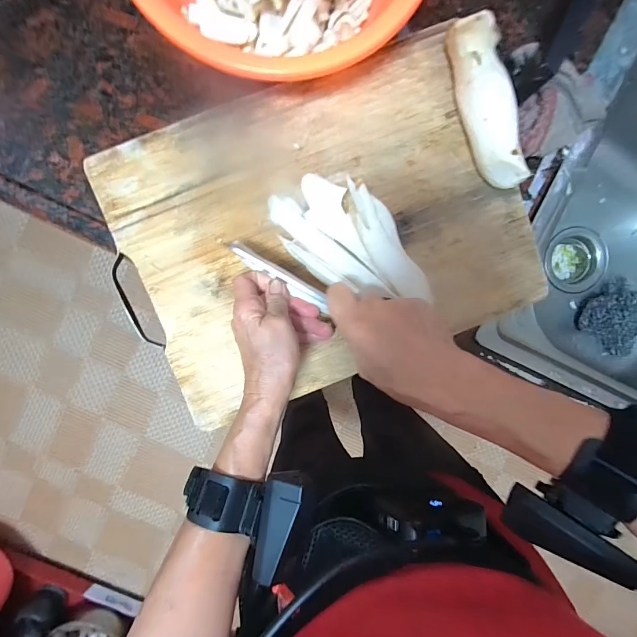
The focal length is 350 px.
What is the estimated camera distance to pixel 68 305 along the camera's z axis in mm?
1157

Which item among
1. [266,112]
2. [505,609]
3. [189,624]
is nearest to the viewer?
[505,609]

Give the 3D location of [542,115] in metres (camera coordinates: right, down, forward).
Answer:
(0.206, -0.187, 0.322)

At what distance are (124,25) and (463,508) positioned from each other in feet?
1.732

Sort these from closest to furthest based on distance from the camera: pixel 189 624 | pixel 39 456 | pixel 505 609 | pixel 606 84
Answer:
pixel 505 609, pixel 189 624, pixel 606 84, pixel 39 456

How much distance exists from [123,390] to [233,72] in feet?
3.836

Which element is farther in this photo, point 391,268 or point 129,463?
point 129,463

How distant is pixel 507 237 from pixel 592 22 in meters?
0.236

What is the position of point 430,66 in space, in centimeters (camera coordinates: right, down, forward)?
(10.8, -24.2, 33.6)

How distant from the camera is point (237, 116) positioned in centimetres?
32.8

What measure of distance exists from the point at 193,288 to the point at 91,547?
129.4 cm

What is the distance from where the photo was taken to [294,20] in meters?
0.299

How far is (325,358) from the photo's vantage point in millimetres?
357

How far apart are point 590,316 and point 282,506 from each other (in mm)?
602

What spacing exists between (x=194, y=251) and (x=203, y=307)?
2.17 inches

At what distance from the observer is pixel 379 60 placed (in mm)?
332

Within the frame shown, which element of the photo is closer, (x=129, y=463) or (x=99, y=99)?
(x=99, y=99)

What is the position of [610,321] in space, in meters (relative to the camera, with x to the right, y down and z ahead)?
(0.477, 0.004, 0.572)

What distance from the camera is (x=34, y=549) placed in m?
1.138

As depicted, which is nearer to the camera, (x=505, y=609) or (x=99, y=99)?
(x=505, y=609)

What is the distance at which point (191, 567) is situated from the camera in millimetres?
232

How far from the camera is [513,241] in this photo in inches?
14.04

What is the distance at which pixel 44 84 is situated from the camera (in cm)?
34.5
